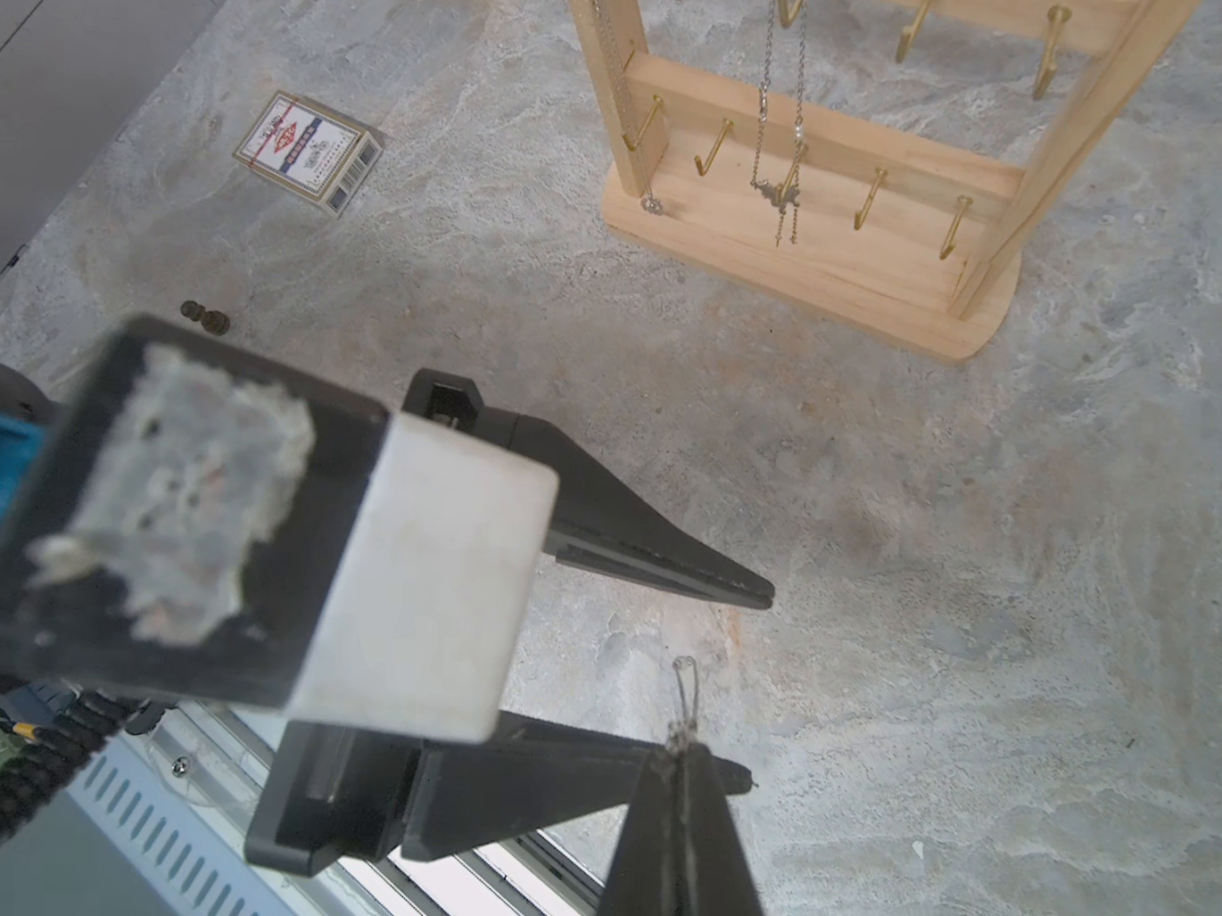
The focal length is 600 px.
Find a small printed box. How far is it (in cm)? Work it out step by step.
Location: (303, 147)
Opposite edges: (257, 120), (363, 179)
Span in pixels = √((363 − 257)² + (179 − 120)²) = 121 px
True span ≈ 9.4 cm
Distance = focal length × true span / span in pixels = 600 × 9.4 / 121 = 46.6 cm
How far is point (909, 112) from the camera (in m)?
0.394
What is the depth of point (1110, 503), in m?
0.322
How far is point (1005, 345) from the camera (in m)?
0.351
